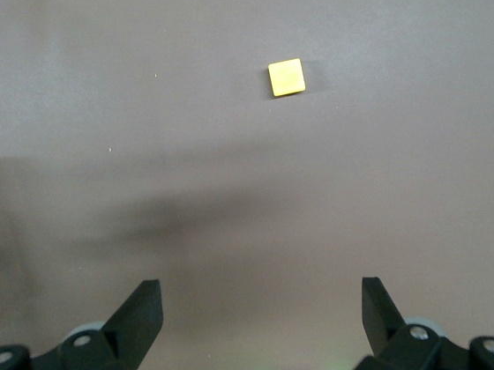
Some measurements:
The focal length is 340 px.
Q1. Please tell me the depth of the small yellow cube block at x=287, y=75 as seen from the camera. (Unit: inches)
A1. 21 inches.

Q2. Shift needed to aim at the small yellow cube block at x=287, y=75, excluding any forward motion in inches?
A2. 1 inch to the right and 6 inches up.

